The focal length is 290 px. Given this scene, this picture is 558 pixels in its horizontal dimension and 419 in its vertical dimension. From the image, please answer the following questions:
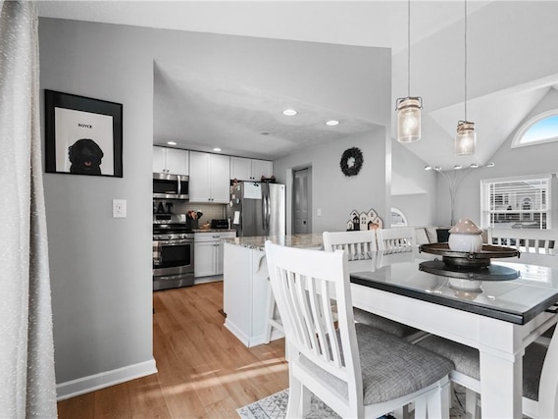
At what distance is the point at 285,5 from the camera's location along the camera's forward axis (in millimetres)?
2123

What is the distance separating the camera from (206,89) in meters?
2.49

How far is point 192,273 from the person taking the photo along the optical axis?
4.33 m

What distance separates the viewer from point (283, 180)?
17.2 feet

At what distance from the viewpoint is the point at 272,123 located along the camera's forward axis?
3.33 meters

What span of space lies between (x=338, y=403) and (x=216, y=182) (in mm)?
4350

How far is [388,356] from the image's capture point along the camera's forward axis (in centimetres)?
106

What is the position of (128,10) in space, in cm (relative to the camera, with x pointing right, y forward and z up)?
(-92, 180, 122)

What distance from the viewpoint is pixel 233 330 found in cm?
261

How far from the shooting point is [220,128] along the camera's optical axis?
3.55 metres

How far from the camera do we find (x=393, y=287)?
1103mm

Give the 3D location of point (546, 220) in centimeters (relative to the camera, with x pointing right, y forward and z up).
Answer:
(573, 586, -23)

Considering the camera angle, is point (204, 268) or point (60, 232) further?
point (204, 268)

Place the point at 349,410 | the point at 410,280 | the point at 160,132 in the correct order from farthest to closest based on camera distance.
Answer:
the point at 160,132, the point at 410,280, the point at 349,410

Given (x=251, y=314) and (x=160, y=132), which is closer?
(x=251, y=314)

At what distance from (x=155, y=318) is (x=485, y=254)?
2.96 m

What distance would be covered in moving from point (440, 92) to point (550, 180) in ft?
11.6

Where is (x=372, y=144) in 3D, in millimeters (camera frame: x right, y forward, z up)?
(1164, 3513, 806)

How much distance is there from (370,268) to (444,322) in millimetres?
502

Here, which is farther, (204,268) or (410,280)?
(204,268)

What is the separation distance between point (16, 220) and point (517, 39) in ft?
15.5

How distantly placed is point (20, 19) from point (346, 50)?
2.67 metres

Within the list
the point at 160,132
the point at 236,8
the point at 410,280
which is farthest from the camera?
the point at 160,132
